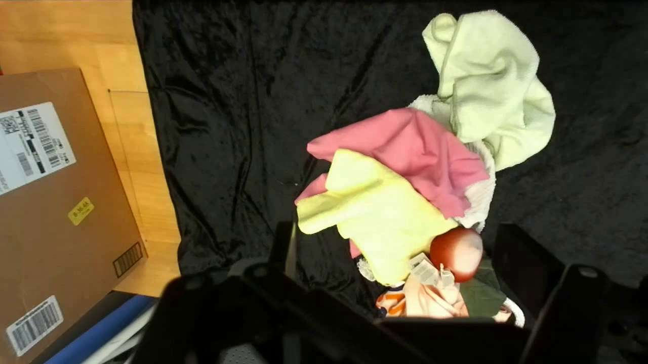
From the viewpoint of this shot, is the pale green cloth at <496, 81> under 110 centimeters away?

yes

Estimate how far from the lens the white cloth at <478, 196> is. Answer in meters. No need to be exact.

Looks like 0.49 meters.

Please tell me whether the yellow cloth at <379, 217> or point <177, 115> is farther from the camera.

Point <177, 115>.

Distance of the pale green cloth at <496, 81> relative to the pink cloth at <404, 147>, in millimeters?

Looks like 132 millimeters.

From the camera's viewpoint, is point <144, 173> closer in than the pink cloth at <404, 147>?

no

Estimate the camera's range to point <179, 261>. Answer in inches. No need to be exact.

Roughly 30 inches.

